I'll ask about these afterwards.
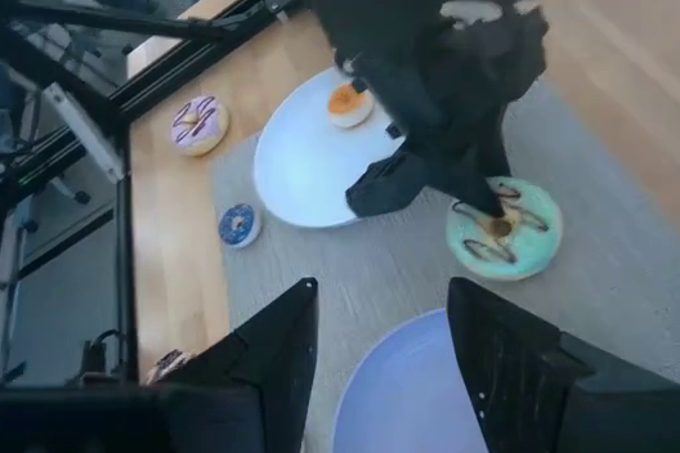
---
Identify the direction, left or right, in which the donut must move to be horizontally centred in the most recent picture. Right
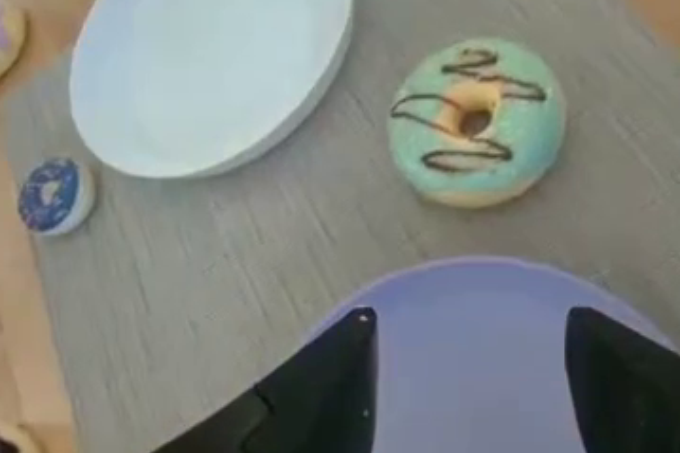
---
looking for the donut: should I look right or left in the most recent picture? Right
